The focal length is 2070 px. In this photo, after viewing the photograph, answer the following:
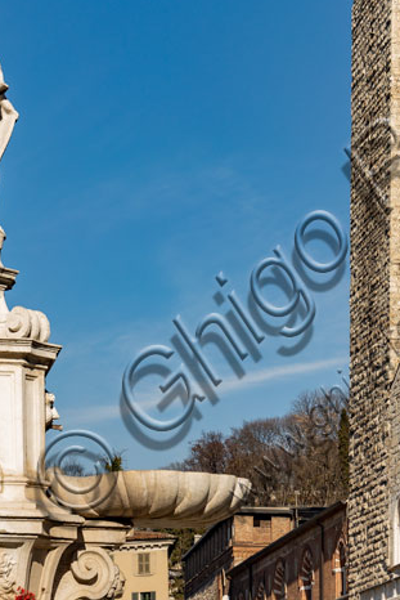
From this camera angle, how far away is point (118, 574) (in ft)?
48.6

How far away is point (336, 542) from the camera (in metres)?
71.5

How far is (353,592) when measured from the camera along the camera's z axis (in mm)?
64637

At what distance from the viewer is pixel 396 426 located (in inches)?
2375

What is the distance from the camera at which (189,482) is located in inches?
580

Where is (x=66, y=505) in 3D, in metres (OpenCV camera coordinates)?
(-0.94, 1.44, 14.67)

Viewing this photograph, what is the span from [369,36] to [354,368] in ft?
34.8

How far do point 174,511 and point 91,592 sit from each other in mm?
824

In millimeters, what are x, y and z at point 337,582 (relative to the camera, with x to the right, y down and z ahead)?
(4708, 9657, 70963)

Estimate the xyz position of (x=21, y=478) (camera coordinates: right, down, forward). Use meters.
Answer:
(-1.23, 1.23, 14.38)

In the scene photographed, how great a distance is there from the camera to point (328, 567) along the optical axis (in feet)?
237

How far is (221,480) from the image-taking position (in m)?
14.8

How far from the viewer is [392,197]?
6255 centimetres

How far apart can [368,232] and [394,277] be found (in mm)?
3424

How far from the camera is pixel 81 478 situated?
48.6 feet
